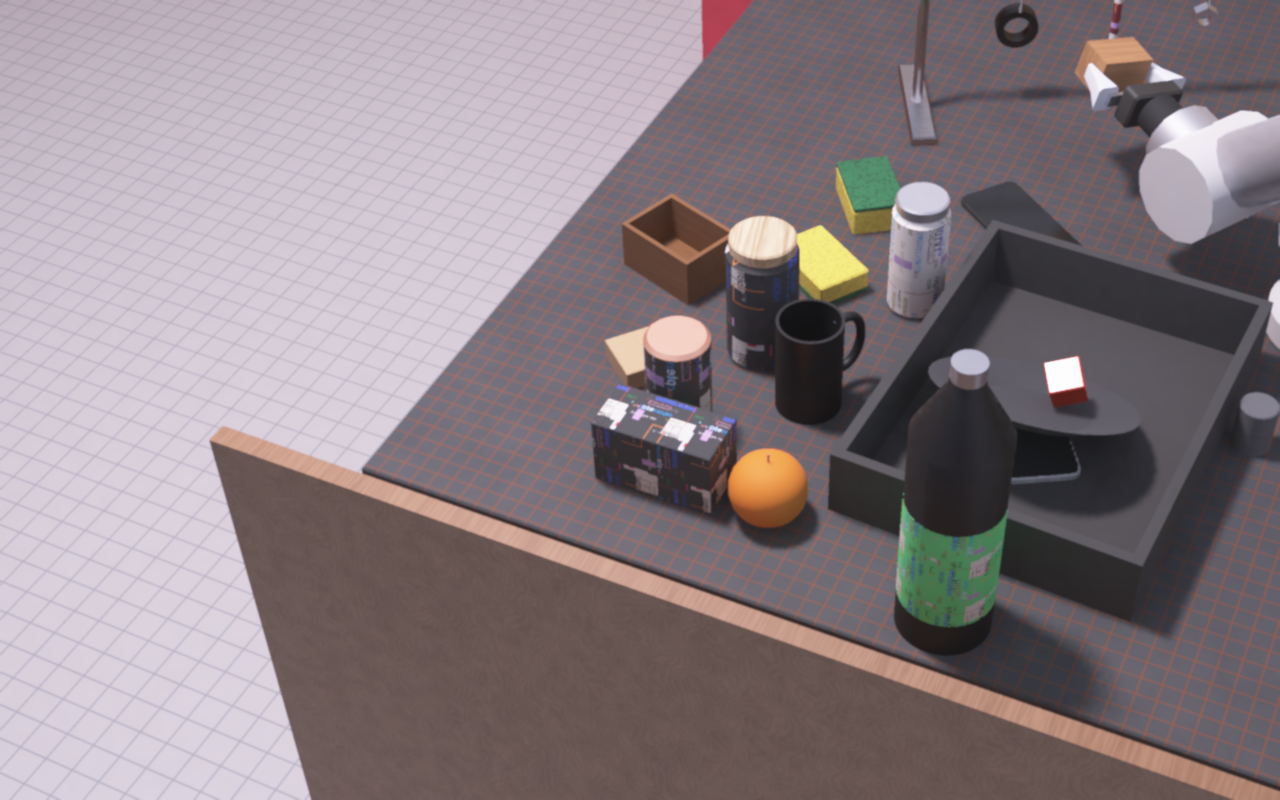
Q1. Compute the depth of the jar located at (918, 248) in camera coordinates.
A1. 6.2 feet

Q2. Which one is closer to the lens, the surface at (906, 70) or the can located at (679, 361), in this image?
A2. the can located at (679, 361)

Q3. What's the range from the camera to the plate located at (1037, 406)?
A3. 5.9 feet

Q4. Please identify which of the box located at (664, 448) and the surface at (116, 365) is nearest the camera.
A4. the box located at (664, 448)

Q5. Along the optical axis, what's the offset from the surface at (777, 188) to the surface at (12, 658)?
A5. 2.1 feet

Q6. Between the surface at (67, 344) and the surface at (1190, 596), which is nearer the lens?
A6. the surface at (1190, 596)

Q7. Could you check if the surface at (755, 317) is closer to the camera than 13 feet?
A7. yes

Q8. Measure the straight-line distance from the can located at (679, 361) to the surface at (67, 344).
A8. 6.2 feet

